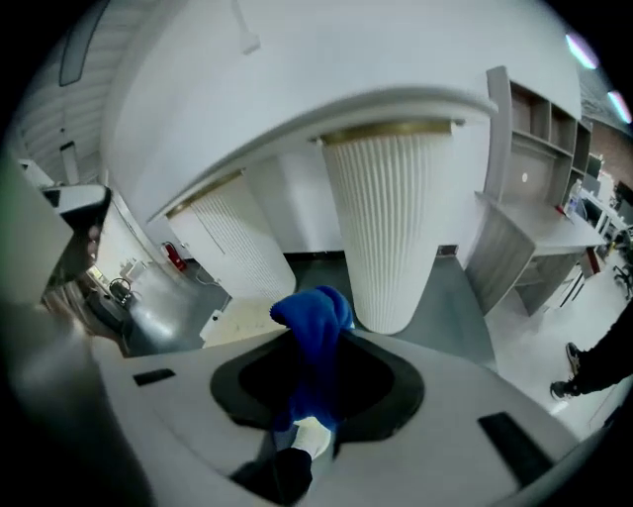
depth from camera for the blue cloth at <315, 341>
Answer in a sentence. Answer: In camera coordinates, the blue cloth at <315, 341> has a depth of 9.4 centimeters.
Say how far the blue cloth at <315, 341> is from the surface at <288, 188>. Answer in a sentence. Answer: A string stretched from the blue cloth at <315, 341> to the surface at <288, 188> would measure 82.8 centimeters.
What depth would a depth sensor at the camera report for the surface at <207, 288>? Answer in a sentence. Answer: The depth at the surface at <207, 288> is 118.5 centimeters.
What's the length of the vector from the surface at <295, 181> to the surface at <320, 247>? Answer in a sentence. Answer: Taking depth into account, the surface at <295, 181> and the surface at <320, 247> are 45.5 centimeters apart.
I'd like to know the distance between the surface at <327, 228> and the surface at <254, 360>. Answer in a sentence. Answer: The estimated distance from the surface at <254, 360> to the surface at <327, 228> is 87.9 centimeters.
